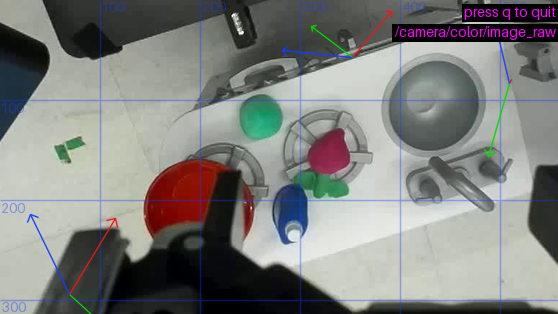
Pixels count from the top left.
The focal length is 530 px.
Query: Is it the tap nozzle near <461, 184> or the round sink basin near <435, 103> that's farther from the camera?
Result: round sink basin
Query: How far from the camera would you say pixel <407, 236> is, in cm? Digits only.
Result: 145.7
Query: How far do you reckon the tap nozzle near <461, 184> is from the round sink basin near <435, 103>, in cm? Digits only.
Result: 18.4
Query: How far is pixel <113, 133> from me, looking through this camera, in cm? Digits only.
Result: 129.7
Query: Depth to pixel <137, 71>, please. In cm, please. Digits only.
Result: 125.6
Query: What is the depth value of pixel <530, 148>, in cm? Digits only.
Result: 87.7
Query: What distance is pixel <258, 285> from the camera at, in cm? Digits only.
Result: 9.4
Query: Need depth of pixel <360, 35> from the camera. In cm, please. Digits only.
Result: 115.4
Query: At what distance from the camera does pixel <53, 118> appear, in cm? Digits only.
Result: 127.8
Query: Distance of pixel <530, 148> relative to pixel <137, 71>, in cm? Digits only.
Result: 86.5
